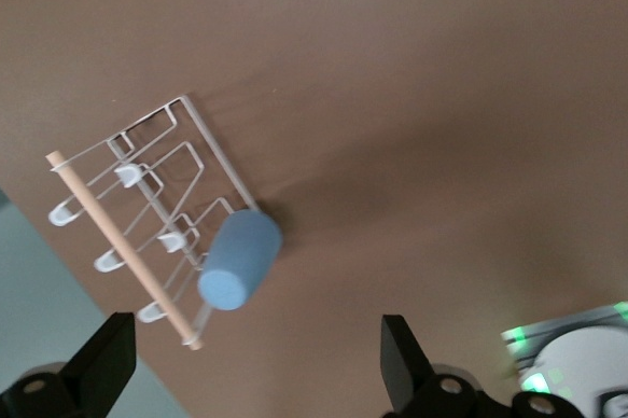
<question>sideways offset the pale wooden rod vs gripper</question>
<answer>Left by 6.1 inches.</answer>
<question>In which lateral direction, left or right, does the light-blue cup sit relative to the gripper?</question>
<answer>Left.</answer>
<question>Compute the distance along the gripper's forward axis from the finger tips to the light-blue cup.</question>
<answer>Roughly 11.1 inches.</answer>
